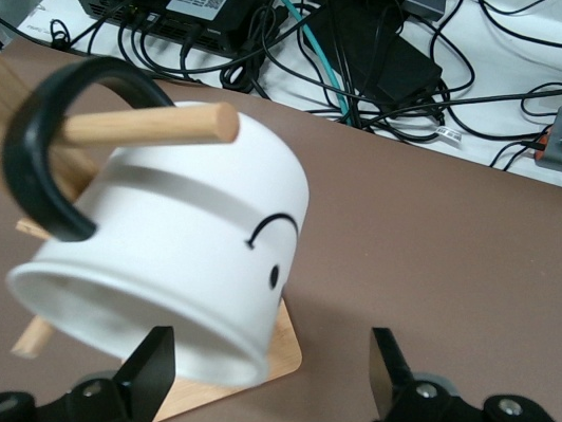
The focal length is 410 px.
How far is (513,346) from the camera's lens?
377 millimetres

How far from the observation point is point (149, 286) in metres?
0.113

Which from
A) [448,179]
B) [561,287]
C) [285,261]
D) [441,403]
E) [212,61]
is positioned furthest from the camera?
[212,61]

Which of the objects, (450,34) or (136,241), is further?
(450,34)

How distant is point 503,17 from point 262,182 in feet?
1.958

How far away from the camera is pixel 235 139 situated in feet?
0.318

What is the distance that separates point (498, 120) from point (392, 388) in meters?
0.477

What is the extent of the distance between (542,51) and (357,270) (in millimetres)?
413

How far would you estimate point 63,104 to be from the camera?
120 mm

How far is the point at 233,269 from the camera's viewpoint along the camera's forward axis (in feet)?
0.418

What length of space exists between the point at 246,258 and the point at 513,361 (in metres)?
0.352

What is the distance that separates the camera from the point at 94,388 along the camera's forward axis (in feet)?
0.369

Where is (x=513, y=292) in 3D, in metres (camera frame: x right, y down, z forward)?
(0.232, 0.081, 0.398)

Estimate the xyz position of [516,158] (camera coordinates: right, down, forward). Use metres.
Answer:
(0.280, -0.063, 0.472)

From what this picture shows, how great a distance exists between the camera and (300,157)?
0.473 m

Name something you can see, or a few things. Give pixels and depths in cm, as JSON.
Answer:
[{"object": "cup", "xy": [179, 259], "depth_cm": 11.9}]

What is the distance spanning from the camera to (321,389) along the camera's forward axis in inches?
14.71
